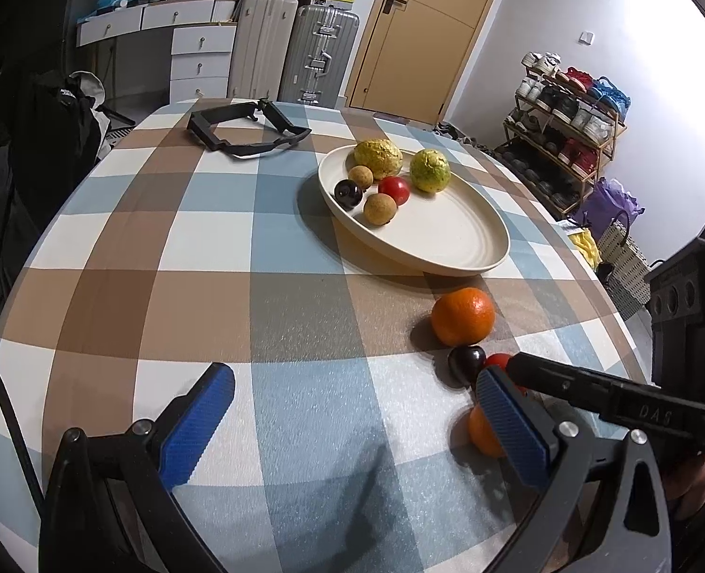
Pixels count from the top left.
Point 592,199 appears at a camera distance of 114.4 cm.
The depth of the dark plum located at 466,364 is 18.1 cm.
From the look of it, the cream plate located at 458,239 is 30.5 cm from the camera.
The distance of the cream plate located at 458,239 from the shoe rack located at 567,121 is about 171.8 cm.
Seen from the camera, the shoe rack located at 567,121 lies at a depth of 116.5 cm.
